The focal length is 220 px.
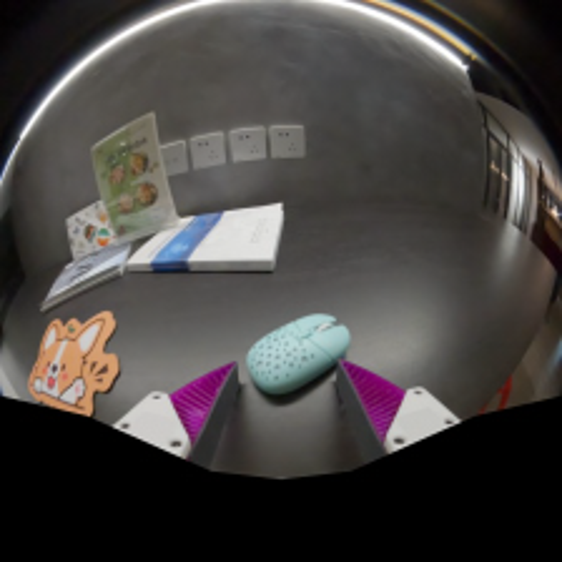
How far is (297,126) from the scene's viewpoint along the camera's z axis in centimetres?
46.0

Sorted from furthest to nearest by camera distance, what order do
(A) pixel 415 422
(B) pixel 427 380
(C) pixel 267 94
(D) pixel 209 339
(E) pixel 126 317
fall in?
(C) pixel 267 94 > (E) pixel 126 317 > (D) pixel 209 339 > (B) pixel 427 380 > (A) pixel 415 422

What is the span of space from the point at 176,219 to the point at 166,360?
383 millimetres

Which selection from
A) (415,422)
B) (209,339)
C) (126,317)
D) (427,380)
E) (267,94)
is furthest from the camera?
(267,94)

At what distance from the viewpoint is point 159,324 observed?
9.97 inches

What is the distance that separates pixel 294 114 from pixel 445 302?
53.6cm

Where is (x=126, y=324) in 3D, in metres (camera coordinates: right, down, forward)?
(-0.222, 0.064, 0.252)

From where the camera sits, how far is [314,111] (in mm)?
442

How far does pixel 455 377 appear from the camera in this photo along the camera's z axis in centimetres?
15.9

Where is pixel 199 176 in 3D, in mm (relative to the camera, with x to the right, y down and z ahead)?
(-214, -270, 500)

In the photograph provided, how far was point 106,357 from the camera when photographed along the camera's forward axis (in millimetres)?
197

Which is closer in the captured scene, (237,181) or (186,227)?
(186,227)

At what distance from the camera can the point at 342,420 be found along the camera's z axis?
0.15 meters

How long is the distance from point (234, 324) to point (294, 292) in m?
0.09

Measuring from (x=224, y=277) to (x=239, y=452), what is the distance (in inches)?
9.99

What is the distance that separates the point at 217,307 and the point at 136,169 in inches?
16.15

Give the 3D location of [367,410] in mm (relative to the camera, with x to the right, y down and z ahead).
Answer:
(40, 60, 83)

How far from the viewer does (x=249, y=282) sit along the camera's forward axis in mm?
319

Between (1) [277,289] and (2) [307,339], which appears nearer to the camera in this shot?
(2) [307,339]

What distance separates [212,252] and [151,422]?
316 millimetres

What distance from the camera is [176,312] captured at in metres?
0.27

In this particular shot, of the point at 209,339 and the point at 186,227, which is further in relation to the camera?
the point at 186,227

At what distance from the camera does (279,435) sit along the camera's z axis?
0.15 m
